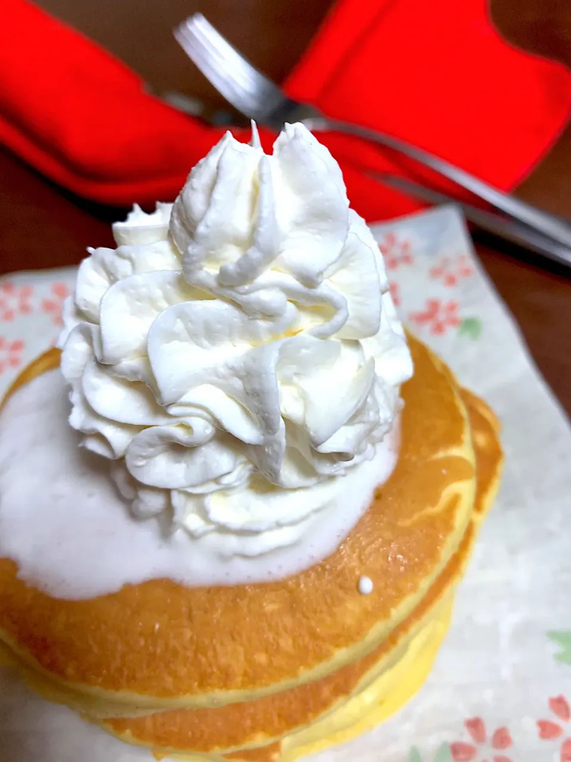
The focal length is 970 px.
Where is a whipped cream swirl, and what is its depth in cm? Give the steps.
Location: (237, 347)
Edge pixels: (200, 536), (285, 127)
Apparent span = √((285 − 200)² + (536 − 127)²) = 418 px
True span ≈ 7.6 cm
Distance from the camera = focal length × true span ÷ apparent span = 970 × 7.6 ÷ 418 = 17.6 cm
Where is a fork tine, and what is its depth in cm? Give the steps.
Location: (228, 68)
Edge pixels: (182, 23), (270, 111)
Apparent span = √((270 − 182)² + (111 − 23)²) = 124 px
True span ≈ 3.9 cm
Distance from the camera = focal length × true span ÷ apparent span = 970 × 3.9 ÷ 124 = 30.5 cm
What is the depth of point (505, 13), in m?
0.33
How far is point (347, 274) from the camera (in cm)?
18.0
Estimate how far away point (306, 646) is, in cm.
19.1
